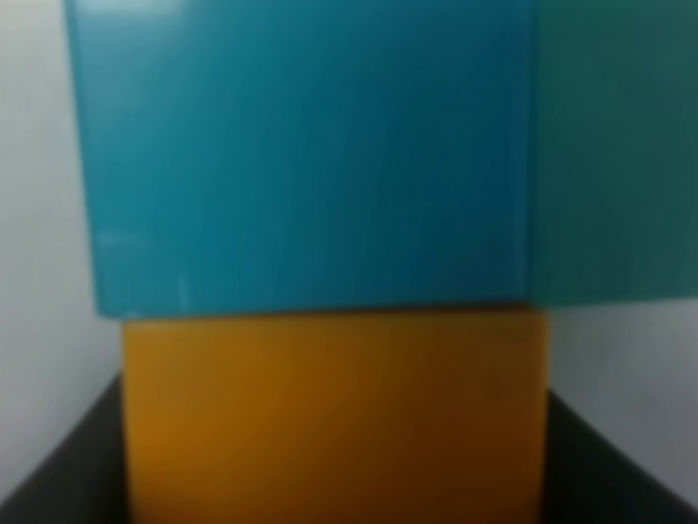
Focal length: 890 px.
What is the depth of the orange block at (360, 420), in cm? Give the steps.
Real size: about 4.3 cm
Edges: (123, 420), (545, 420)
Size in pixels = 545 - 123 = 422 px
Depth = focal length * real size / size in pixels = 890 * 4.3 / 422 = 9.1 cm
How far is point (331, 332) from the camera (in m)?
0.088
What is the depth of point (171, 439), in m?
0.091
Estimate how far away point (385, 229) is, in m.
0.085
